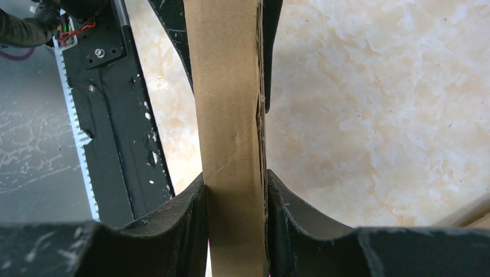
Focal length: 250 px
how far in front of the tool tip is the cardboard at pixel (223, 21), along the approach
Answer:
1.8 cm
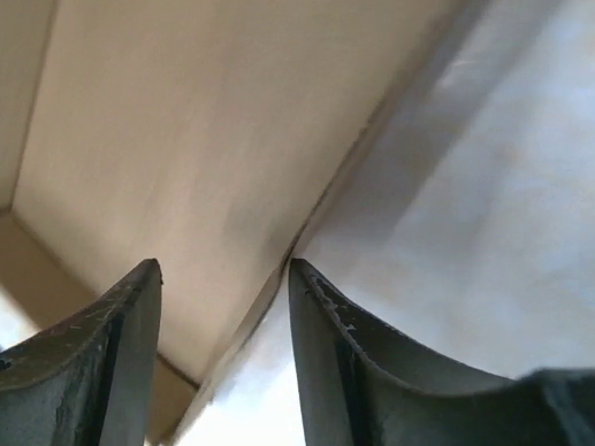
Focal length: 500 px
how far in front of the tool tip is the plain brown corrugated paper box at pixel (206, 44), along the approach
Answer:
6.2 cm
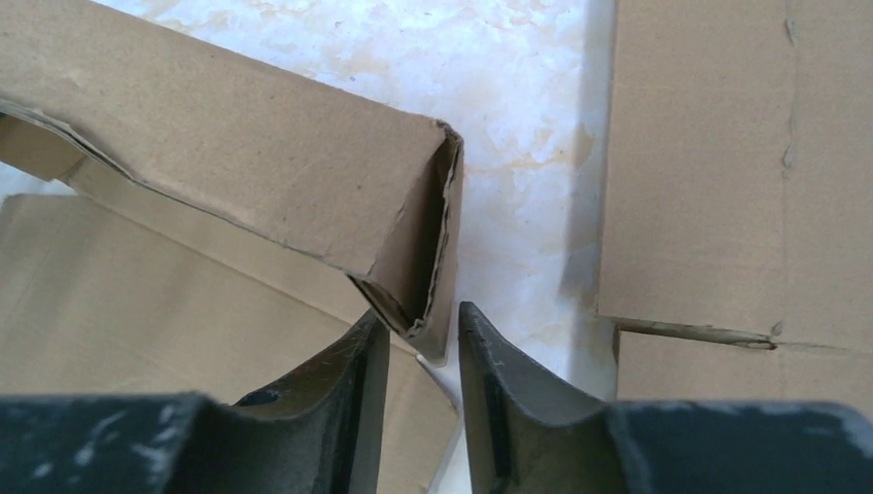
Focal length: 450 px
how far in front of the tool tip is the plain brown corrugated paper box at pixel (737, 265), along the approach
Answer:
1.3 cm
